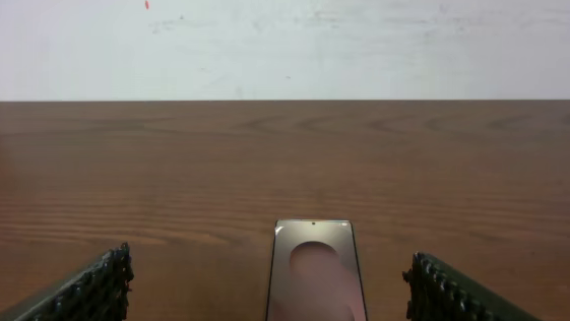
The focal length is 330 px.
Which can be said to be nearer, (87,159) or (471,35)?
(87,159)

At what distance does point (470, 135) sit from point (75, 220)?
1.779 ft

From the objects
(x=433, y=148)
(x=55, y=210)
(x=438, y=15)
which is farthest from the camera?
(x=438, y=15)

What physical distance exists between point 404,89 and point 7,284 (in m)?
0.613

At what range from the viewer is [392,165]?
0.439 m

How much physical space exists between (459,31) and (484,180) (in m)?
0.286

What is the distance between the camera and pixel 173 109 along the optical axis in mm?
577

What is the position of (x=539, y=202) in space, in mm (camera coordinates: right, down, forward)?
(289, 48, 381)

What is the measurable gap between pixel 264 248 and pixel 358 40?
402 millimetres

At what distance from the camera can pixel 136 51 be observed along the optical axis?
0.554 m

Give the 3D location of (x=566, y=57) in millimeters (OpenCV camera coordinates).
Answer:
(503, -185, 593)

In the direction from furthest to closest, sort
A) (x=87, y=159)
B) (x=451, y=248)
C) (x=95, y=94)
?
(x=95, y=94), (x=87, y=159), (x=451, y=248)

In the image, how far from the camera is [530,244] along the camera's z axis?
0.328 metres

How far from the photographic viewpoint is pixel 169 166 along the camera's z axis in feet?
1.411

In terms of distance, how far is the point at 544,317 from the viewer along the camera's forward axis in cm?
26.5

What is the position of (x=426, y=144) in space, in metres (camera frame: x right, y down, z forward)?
(0.205, -0.023, 0.483)

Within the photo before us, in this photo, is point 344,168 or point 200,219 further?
point 344,168

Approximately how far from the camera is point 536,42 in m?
0.575

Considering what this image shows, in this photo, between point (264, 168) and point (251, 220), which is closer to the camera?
point (251, 220)

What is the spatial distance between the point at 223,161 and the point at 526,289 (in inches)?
13.68

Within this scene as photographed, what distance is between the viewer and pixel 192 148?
0.467 m

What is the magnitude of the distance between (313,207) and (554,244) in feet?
0.780

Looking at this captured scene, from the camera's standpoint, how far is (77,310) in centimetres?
6.9
